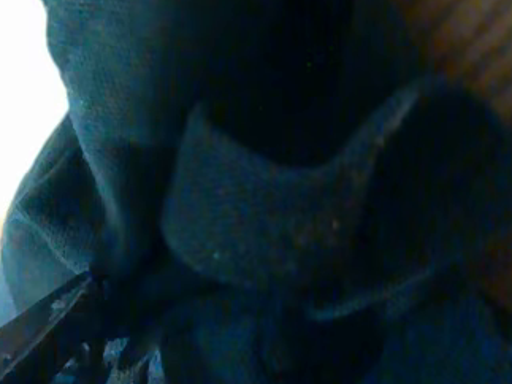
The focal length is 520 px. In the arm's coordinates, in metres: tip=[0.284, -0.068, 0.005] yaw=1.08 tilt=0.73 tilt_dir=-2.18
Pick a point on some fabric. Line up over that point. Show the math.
Fabric: at (273, 175)
Spot straight below the gripper: (276, 315)
Offset right in the image ≈ 0.009 m
Offset up in the image ≈ 0.036 m
Image right, in the arm's axes = (cos(yaw), sin(yaw)) = (cos(1.08), sin(1.08)) = (0.471, 0.882)
Image up, in the arm's axes = (-sin(yaw), cos(yaw)) = (-0.882, 0.471)
Move = offset right · image right + offset up · image up = 0.009 · (0.471, 0.882) + 0.036 · (-0.882, 0.471) = (-0.028, 0.025) m
Goal = tip + move = (0.284, -0.068) + (-0.028, 0.025) = (0.256, -0.043) m
Distance to move = √((-0.028)² + 0.025²) = 0.038 m
Lined up before the move (within 0.02 m)? 0.038 ≥ 0.02, so no
